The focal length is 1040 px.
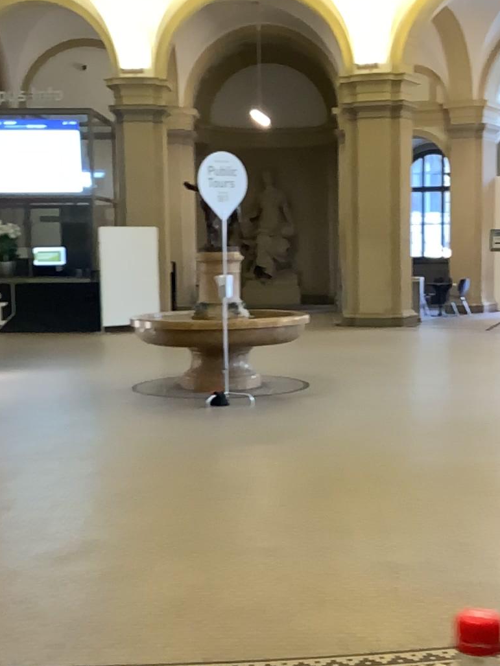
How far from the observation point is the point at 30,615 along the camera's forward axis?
4349 millimetres

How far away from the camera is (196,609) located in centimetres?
435

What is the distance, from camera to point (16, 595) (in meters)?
4.56

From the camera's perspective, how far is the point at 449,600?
4394mm

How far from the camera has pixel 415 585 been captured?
453 centimetres
